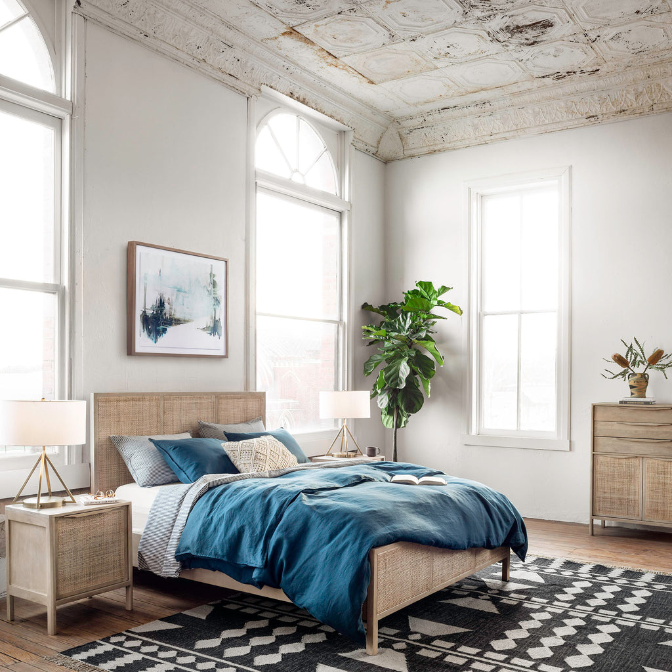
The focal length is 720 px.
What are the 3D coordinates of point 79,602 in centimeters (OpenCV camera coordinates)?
(-147, 153, 415)

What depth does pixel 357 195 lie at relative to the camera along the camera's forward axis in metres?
7.42

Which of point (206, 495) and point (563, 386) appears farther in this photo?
point (563, 386)

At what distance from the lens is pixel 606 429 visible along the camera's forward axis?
605 centimetres

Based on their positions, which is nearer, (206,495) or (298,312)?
(206,495)

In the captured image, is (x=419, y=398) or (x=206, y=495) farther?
(x=419, y=398)

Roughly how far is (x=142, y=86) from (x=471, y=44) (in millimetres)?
2617

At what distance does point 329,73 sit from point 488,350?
3039 millimetres

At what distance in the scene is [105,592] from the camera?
4.04 m

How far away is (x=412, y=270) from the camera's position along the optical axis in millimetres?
7684

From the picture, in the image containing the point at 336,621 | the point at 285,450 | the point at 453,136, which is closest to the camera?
the point at 336,621

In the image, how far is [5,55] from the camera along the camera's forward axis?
4.33 meters

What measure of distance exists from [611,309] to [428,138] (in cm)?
258

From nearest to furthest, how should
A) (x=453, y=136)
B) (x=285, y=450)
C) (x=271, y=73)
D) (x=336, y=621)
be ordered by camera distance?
(x=336, y=621)
(x=285, y=450)
(x=271, y=73)
(x=453, y=136)

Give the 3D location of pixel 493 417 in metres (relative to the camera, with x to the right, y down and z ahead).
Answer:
(1.56, 0.81, 7.15)

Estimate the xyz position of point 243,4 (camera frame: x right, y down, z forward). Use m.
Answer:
(-0.66, -2.36, 5.17)

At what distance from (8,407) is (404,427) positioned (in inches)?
177

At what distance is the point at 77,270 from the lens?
15.0ft

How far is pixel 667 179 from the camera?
248 inches

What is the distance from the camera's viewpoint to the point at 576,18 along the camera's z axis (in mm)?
5324

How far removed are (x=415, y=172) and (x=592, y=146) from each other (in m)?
1.84

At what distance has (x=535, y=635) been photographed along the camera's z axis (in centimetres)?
363

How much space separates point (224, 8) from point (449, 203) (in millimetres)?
3151
